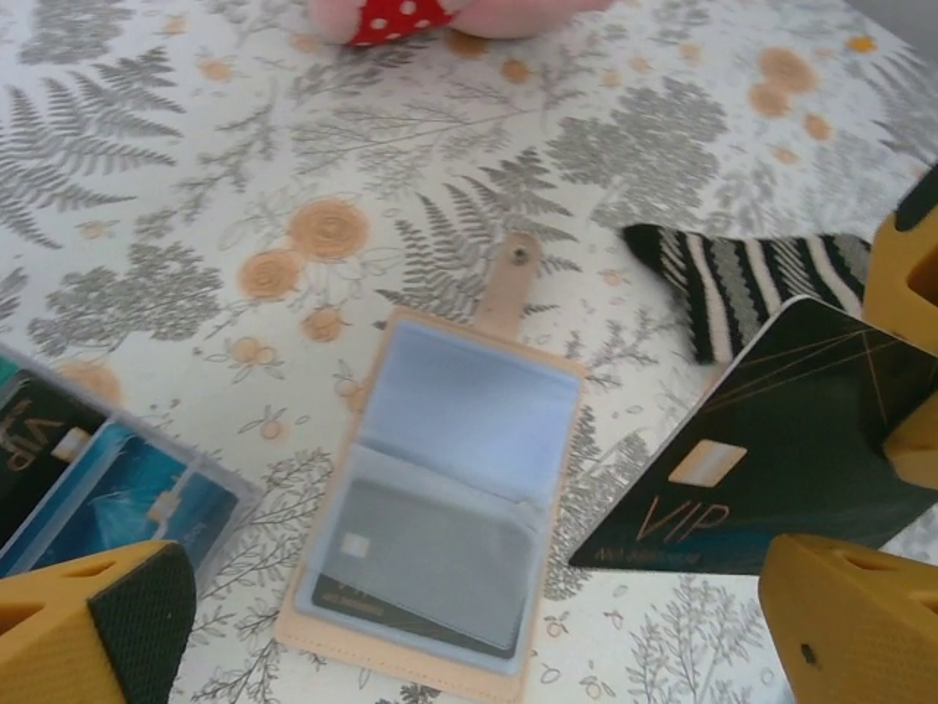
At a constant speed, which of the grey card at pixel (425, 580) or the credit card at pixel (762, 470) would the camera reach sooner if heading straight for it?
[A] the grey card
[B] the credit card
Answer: B
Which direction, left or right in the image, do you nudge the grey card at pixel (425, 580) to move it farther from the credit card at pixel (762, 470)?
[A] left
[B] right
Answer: A
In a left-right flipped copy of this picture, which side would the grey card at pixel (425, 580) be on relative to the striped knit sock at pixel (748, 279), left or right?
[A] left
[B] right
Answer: B
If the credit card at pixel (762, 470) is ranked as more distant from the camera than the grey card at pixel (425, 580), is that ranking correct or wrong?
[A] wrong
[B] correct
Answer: A
